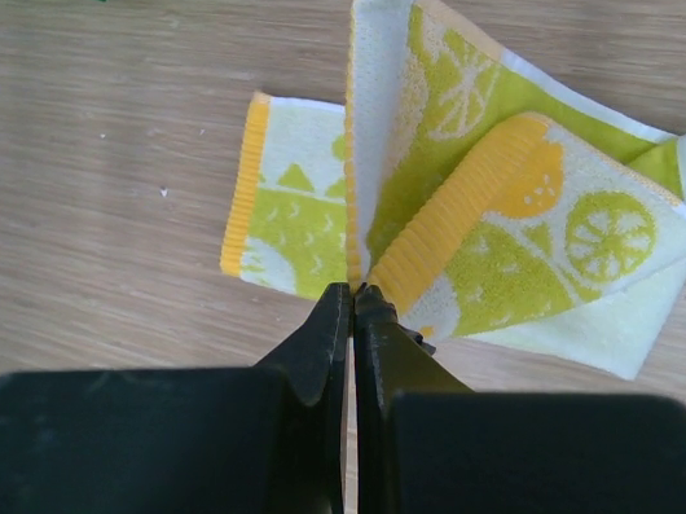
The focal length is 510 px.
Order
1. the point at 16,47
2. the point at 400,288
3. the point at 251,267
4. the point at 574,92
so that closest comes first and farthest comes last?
the point at 400,288 → the point at 574,92 → the point at 251,267 → the point at 16,47

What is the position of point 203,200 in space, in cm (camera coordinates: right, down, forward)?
(-9.4, -3.9, 34.7)

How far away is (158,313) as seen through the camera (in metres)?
0.379

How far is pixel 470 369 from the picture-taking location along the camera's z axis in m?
0.309

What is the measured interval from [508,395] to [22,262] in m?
0.465

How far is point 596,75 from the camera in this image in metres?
0.255

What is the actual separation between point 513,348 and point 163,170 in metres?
0.258

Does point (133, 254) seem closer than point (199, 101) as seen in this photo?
No

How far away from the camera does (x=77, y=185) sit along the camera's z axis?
38.1 centimetres

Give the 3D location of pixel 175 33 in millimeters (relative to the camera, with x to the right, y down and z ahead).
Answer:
(-110, -147, 329)

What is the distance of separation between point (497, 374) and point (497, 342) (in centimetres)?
2.5

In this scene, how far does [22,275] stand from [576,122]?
42.0cm

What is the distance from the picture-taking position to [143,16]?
33.5 cm

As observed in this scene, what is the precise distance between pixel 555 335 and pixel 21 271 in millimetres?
403

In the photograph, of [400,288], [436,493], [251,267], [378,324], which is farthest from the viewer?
[251,267]

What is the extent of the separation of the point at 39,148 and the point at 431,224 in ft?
1.141

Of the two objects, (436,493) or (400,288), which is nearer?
(436,493)

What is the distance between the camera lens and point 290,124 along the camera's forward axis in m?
0.311

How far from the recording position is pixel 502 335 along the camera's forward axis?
285 millimetres

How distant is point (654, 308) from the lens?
10.13 inches

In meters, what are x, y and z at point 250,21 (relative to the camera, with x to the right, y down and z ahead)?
(-0.058, -0.147, 0.311)

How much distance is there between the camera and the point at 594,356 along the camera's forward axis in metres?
0.272

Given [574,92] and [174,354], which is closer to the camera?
[574,92]
